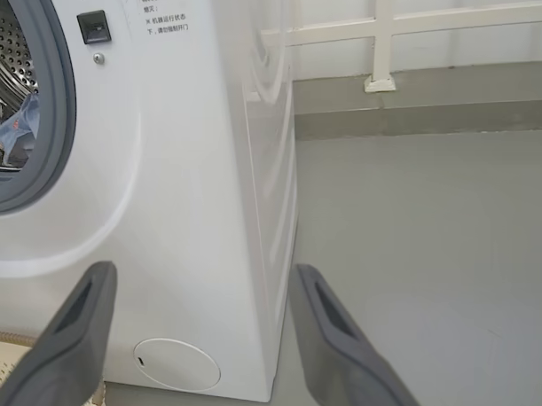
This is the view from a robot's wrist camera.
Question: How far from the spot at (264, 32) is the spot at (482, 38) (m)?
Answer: Roughly 0.888 m.

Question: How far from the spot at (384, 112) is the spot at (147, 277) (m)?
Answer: Roughly 0.803 m.

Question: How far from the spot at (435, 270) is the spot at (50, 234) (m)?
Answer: Roughly 0.577 m.

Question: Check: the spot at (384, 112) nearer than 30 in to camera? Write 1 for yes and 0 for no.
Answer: 0

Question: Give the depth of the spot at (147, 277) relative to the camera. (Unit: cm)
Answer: 43.5 cm or so.

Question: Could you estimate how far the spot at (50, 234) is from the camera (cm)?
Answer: Estimated at 44.1 cm.

